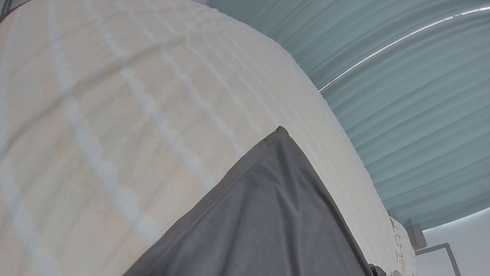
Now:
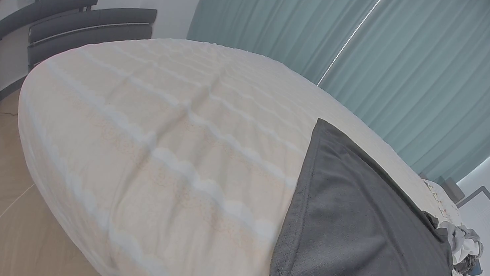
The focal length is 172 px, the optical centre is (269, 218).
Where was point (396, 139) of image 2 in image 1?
[379, 169]
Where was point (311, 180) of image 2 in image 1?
[183, 225]
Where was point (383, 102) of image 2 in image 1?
[379, 129]
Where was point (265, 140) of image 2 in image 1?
[149, 149]
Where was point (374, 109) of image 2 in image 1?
[368, 133]
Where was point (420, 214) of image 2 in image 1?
[363, 271]
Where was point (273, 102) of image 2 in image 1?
[223, 90]
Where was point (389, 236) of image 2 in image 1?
out of view
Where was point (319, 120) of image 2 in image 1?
[281, 128]
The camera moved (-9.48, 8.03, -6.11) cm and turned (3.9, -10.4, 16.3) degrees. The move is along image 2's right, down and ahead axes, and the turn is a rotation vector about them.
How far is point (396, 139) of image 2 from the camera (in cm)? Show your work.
Same point in image 1: (379, 169)
Lens distortion: too large to triangulate
Depth by eye ≈ 130.3 cm
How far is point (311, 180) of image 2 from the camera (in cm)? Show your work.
Same point in image 1: (183, 225)
Lens distortion: too large to triangulate
Depth by eye ≈ 20.9 cm
